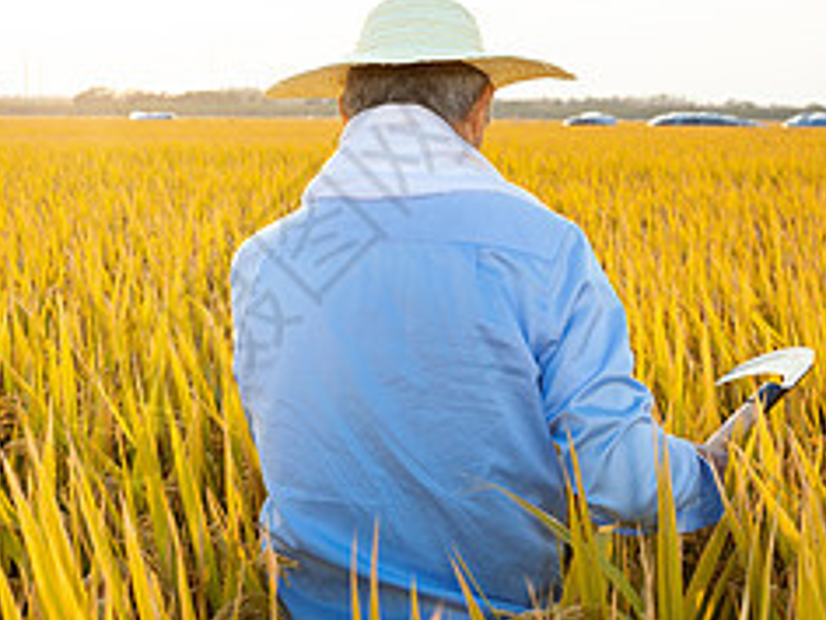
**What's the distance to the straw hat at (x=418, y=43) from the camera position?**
approx. 162.4 cm

